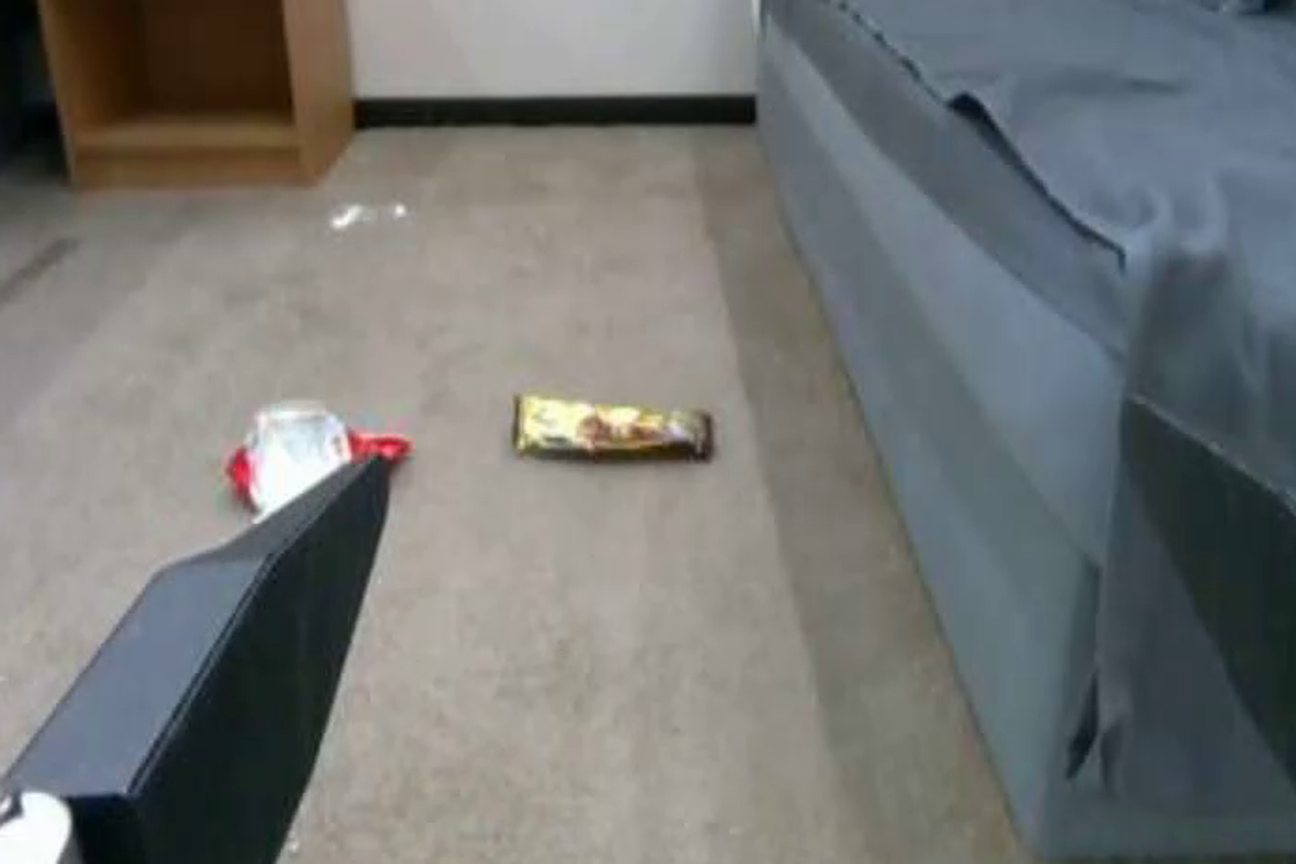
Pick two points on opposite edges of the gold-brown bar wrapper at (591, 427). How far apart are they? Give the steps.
True size ≈ 20.0 cm
Endpoints: (516, 424), (712, 433)
Apparent size = √((712 − 516)² + (433 − 424)²) = 196 px
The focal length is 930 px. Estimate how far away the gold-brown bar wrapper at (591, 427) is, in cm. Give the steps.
Depth = focal length × true size / apparent size = 930 × 20.0 / 196 = 94.9 cm
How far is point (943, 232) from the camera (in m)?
0.649
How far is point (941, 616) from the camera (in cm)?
71.3
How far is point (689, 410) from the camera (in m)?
1.005
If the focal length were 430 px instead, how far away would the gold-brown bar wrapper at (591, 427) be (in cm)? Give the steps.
Depth = focal length × true size / apparent size = 430 × 20.0 / 196 = 43.9 cm
